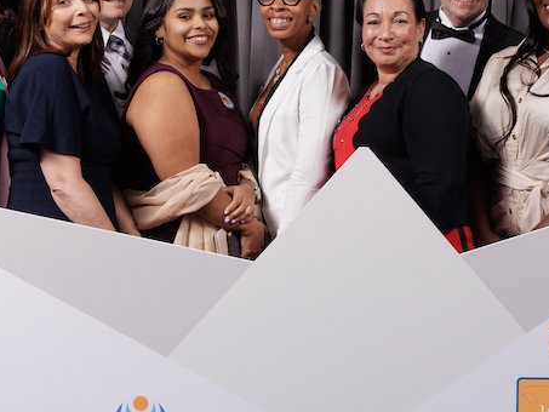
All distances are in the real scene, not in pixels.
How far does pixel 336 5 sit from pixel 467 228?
1.09m

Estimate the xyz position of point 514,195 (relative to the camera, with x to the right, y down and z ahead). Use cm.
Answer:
(59, -2, 241)

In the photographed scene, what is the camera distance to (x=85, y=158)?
2396 mm

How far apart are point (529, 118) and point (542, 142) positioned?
0.07 meters

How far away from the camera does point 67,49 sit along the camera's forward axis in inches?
96.5

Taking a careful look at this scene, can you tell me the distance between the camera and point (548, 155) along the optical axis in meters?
2.38

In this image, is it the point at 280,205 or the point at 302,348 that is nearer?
the point at 302,348

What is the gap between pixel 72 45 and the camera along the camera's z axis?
7.99 ft

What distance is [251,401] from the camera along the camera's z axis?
1935 mm

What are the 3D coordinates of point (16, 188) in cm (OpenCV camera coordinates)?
(-60, -4, 239)

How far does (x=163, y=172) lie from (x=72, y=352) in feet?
2.05

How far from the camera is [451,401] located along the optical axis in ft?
6.19

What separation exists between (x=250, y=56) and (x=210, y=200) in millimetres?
796

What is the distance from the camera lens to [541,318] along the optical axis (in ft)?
6.06

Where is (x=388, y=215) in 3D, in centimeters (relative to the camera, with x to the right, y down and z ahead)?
(21, 2, 182)

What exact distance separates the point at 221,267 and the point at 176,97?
70cm

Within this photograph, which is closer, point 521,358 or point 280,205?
point 521,358

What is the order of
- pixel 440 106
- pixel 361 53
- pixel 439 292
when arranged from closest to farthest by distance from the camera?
pixel 439 292
pixel 440 106
pixel 361 53

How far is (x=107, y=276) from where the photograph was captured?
193 centimetres

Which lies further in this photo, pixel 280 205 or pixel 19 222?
pixel 280 205

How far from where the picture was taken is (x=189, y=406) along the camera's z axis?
1.95 metres

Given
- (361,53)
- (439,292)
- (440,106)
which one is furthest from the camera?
(361,53)

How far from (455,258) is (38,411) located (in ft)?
2.82
